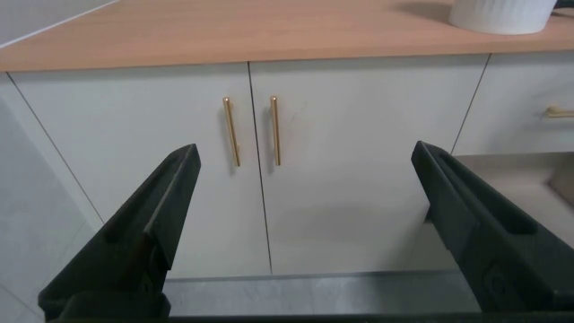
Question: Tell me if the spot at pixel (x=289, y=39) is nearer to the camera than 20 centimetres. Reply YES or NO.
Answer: NO

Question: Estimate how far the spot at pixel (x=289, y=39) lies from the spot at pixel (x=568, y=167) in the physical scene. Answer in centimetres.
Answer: around 76.2 centimetres

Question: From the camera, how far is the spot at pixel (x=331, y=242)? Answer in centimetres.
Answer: around 78.0 centimetres

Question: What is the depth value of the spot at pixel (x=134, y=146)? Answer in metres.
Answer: around 0.546 metres

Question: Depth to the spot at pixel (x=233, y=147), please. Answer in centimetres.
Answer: around 54.3 centimetres

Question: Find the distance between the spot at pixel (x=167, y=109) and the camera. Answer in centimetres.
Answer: around 50.0 centimetres

